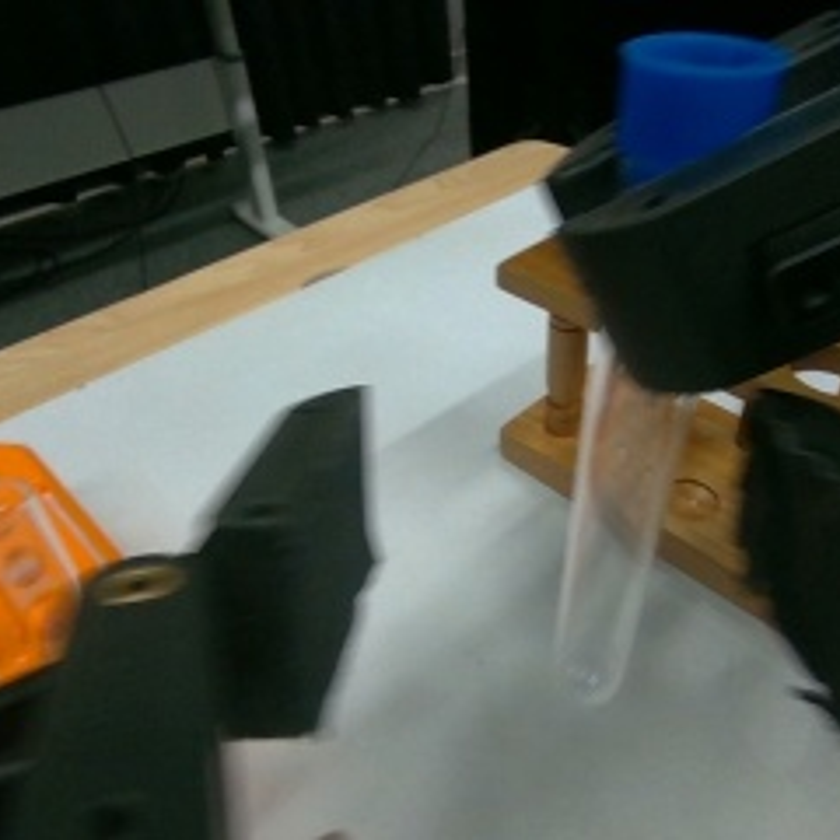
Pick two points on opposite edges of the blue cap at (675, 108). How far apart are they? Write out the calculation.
Actual size ~ 1.6 cm
Opposite edges: (621, 108), (775, 108)
Apparent size = 775 - 621 = 154 px
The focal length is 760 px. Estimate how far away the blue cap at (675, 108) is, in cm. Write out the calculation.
Distance from the camera = focal length * actual size / apparent size = 760 * 1.6 / 154 = 7.9 cm
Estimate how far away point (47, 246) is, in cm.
180.7
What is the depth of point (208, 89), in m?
1.618
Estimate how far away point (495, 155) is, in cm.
58.6
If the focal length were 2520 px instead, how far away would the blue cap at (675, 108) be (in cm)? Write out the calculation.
Distance from the camera = focal length * actual size / apparent size = 2520 * 1.6 / 154 = 26.2 cm
